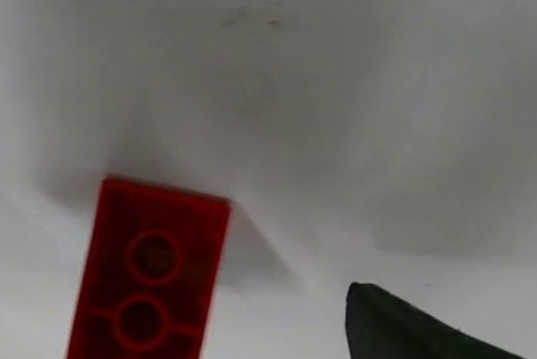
Question: What distance along the pointing axis separates the jaws from the red lego seen at (153, 258), in centimeters? Just the number.
Answer: 0.9

